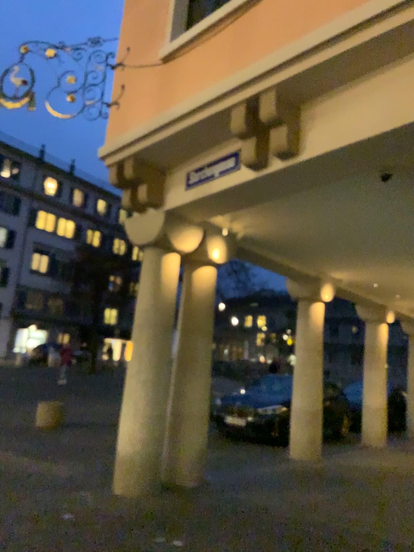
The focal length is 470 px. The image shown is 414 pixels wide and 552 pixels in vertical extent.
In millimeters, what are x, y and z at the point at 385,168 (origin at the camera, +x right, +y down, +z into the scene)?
(1435, -813, 3725)

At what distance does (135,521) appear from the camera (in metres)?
3.96

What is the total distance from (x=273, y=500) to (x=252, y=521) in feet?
2.27

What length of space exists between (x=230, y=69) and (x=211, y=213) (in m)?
1.50

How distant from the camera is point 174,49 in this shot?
187 inches

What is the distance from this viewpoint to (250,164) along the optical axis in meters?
3.96

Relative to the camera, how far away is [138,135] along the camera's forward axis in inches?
189

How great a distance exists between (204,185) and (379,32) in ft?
6.91

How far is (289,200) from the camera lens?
4523 millimetres

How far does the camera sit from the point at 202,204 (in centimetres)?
480

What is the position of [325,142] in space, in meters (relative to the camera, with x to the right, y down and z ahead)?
(0.89, -0.95, 3.48)

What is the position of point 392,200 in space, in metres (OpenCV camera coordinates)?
(1.79, -0.67, 4.48)

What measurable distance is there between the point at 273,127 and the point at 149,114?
166cm

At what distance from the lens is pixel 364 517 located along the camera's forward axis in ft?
14.4

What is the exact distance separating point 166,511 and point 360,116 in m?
3.78

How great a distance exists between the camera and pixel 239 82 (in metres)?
3.69

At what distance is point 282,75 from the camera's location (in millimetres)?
3420
